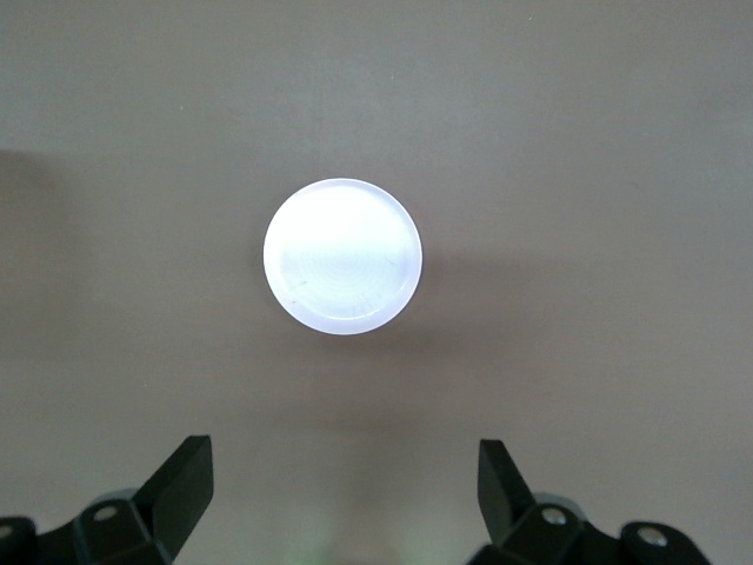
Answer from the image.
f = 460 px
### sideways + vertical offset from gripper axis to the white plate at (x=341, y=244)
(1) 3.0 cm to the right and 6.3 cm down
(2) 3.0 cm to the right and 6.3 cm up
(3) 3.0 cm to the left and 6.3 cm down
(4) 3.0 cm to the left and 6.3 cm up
(4)

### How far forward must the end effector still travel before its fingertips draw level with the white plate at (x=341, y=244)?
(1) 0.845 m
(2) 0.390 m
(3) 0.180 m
(2)

